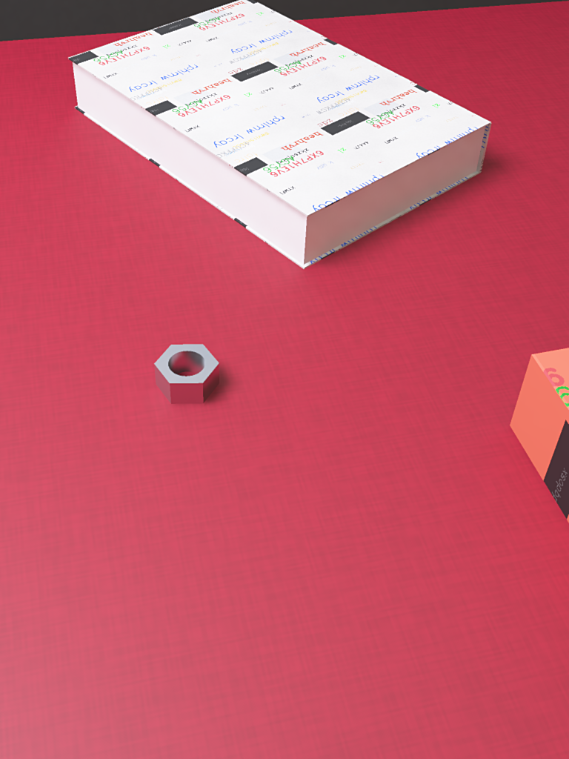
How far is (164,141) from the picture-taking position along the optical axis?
0.560 metres

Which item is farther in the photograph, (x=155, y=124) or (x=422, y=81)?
(x=422, y=81)

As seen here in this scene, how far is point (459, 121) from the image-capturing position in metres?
0.559

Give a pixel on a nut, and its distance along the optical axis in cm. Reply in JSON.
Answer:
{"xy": [186, 362], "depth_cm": 44.7}

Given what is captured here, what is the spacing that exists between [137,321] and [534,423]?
0.653 ft

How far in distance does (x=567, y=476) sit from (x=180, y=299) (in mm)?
213

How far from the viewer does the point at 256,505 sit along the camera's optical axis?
396 mm

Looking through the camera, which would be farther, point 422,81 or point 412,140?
point 422,81

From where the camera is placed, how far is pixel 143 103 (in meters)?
0.560

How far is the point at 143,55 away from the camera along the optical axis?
603 mm

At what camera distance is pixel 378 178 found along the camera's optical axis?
1.681ft

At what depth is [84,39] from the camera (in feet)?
2.267

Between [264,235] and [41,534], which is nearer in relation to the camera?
[41,534]

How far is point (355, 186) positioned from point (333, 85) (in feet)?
0.363

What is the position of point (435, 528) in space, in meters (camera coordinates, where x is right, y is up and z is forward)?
(0.062, -0.061, 0.392)

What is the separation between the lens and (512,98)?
653 mm

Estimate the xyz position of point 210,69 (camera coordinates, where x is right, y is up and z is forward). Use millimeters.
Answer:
(-47, 194, 593)

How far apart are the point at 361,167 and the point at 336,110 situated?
2.42 inches
